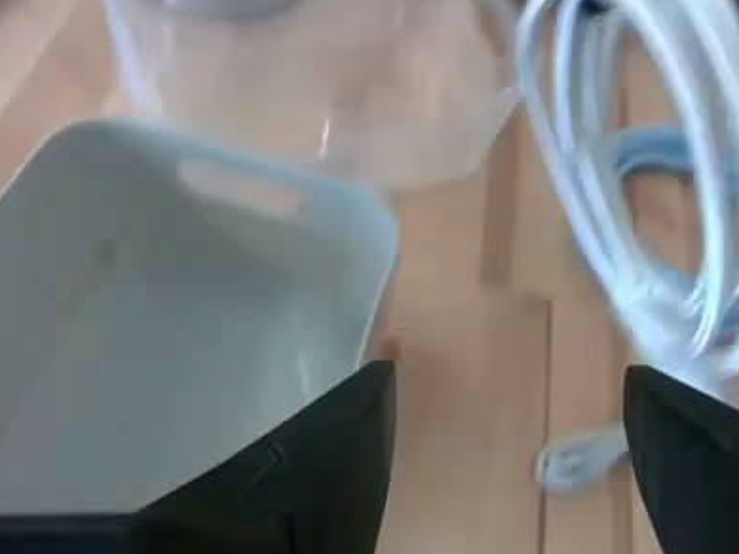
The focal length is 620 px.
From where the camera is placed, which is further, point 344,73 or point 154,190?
point 344,73

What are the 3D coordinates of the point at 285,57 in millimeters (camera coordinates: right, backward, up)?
(-48, -378, 131)

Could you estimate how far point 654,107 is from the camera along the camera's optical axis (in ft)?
1.328

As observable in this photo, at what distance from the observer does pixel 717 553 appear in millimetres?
70

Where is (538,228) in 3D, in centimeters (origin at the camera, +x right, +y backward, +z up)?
(9.7, -34.1, 2.8)

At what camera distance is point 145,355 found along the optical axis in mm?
278

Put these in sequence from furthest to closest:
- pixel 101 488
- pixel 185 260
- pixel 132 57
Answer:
pixel 132 57
pixel 185 260
pixel 101 488

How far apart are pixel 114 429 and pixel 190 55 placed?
0.216m

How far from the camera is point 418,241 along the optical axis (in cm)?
32.6

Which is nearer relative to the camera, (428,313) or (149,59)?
(428,313)

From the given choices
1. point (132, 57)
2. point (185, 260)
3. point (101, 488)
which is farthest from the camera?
point (132, 57)

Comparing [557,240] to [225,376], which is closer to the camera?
[225,376]

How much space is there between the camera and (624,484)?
0.274 metres

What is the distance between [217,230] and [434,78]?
0.175 meters

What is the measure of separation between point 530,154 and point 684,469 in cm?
31.0

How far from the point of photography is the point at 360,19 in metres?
0.404

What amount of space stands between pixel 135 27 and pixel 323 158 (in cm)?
13.6

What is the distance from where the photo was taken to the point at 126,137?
26.0 cm

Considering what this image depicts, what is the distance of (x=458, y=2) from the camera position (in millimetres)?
425

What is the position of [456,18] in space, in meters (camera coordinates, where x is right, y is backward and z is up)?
(0.061, -0.417, 0.177)

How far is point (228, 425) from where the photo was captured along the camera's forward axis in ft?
0.879

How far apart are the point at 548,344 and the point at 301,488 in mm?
260

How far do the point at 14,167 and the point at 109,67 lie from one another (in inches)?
3.07
